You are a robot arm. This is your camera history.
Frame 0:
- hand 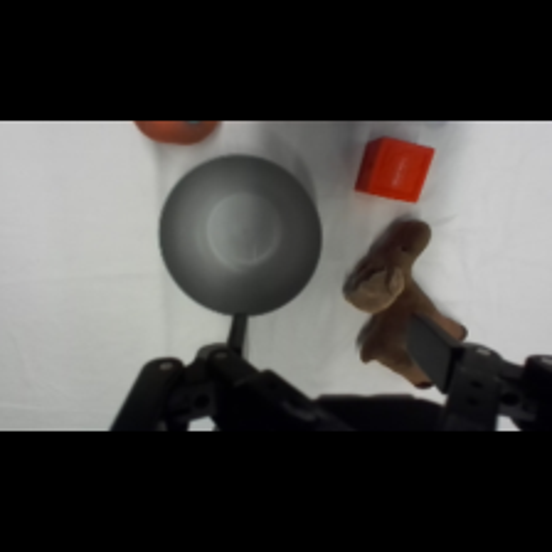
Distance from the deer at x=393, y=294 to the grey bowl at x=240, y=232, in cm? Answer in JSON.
{"answer_cm": 19.3}
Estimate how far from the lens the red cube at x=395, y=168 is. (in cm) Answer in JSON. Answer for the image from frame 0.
{"answer_cm": 30.8}
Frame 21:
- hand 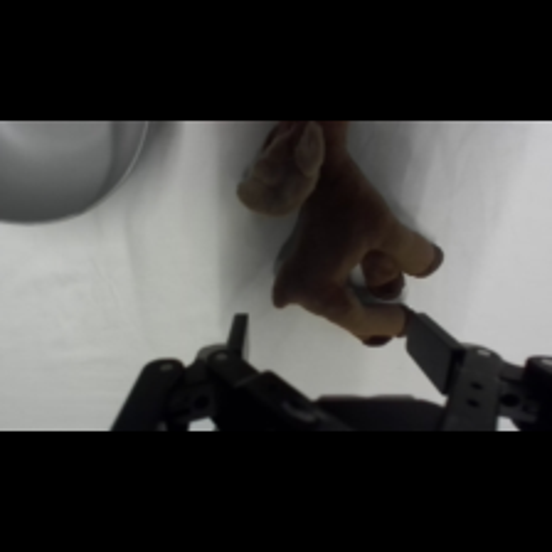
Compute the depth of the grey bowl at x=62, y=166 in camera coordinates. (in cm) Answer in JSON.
{"answer_cm": 21.9}
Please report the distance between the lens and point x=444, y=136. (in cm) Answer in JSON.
{"answer_cm": 22.5}
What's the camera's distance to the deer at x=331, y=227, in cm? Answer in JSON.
{"answer_cm": 20.8}
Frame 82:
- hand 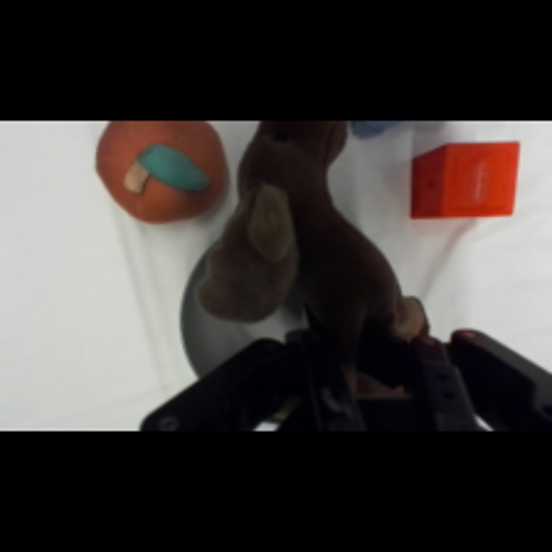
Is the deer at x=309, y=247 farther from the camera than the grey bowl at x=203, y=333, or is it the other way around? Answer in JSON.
{"answer": "grey bowl"}
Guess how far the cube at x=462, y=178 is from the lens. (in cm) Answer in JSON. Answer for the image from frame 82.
{"answer_cm": 22.6}
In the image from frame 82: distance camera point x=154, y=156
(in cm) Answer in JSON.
{"answer_cm": 20.2}
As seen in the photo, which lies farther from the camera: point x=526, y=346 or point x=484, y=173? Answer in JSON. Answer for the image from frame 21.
{"answer": "point x=526, y=346"}
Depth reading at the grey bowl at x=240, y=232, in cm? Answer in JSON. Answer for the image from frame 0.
{"answer_cm": 37.0}
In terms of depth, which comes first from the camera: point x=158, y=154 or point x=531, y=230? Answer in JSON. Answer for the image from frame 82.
{"answer": "point x=158, y=154"}
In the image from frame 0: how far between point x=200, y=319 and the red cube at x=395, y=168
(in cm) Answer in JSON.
{"answer_cm": 30.4}
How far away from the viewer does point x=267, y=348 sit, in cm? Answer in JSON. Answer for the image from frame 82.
{"answer_cm": 10.9}
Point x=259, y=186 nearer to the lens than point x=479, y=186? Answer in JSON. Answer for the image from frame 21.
{"answer": true}
